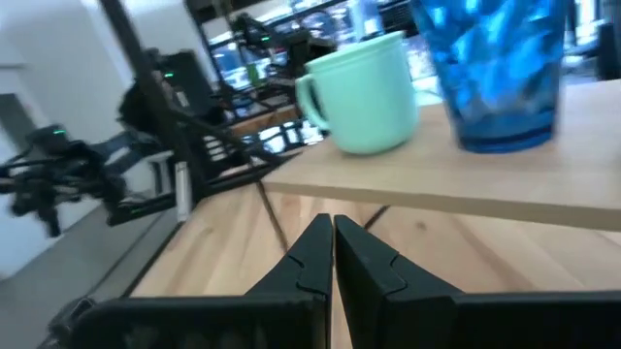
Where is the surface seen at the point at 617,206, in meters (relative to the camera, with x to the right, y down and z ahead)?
(0.130, 0.013, 0.132)

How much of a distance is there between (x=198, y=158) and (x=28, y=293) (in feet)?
9.68

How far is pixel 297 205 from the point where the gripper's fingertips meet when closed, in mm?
489

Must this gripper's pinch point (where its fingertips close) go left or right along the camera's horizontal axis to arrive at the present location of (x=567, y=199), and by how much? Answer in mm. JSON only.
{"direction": "right", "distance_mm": 110}

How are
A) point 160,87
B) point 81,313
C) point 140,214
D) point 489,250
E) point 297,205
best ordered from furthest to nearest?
1. point 140,214
2. point 160,87
3. point 297,205
4. point 81,313
5. point 489,250

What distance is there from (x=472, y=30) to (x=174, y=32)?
182.30 inches

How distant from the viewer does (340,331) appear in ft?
0.99

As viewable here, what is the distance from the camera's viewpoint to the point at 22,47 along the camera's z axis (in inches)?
140.41

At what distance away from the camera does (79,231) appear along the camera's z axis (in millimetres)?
3801

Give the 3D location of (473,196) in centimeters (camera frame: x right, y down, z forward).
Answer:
(9.0, 1.2, 17.3)

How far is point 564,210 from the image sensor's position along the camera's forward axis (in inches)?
5.64

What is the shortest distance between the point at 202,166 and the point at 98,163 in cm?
24.8

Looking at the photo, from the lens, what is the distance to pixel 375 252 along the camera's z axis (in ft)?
0.25

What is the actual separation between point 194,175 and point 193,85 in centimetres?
192.5

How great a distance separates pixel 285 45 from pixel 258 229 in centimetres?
35.9

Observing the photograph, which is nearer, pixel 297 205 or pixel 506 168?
pixel 506 168

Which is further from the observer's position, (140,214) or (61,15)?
(61,15)

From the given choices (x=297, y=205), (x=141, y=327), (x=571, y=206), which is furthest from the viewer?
(x=297, y=205)

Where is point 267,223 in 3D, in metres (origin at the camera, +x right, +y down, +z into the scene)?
(-0.074, 0.088, 0.566)

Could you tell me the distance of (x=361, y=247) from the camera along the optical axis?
3.14 inches

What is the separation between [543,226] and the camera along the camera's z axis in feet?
1.12

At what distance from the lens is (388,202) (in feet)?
0.69

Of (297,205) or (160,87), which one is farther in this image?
(160,87)

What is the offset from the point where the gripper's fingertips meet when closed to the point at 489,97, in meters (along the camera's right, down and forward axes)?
(0.104, -0.067, 0.089)

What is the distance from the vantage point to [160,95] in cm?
72.0

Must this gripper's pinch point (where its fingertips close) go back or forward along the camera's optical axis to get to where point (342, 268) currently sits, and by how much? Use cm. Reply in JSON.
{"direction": "back", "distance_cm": 1.7}

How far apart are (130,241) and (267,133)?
2.02 m
